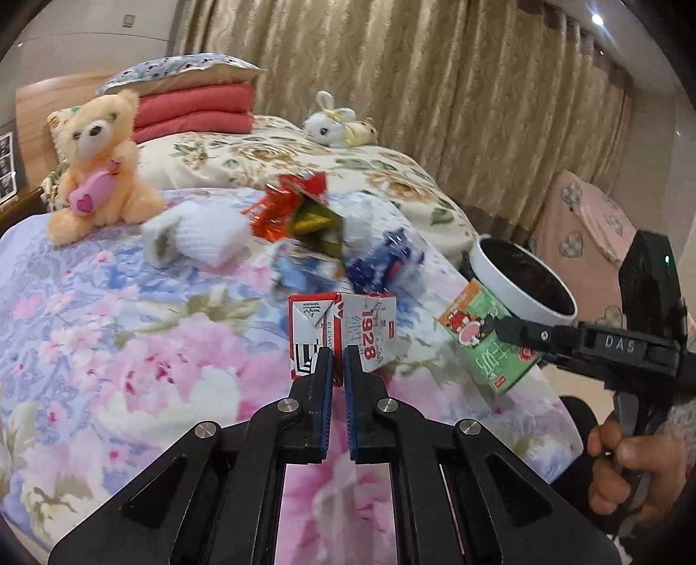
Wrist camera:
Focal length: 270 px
(1) What distance separates the point at x=401, y=373 from the camera? No need to be exact. Spell it out.
Solution: one hundred ninety-three millimetres
(2) What distance separates the point at x=445, y=149 from the camera? No need to be exact. Spell it out.
Solution: one thousand four hundred thirty-two millimetres
(3) What distance separates the point at x=254, y=220 from the camera? No need to be exact. Spell it out.
Solution: three hundred eighteen millimetres
(4) What distance separates the point at x=491, y=217 from the camera? No need to be exact. Spell it out.
Solution: one thousand six hundred fifty-five millimetres
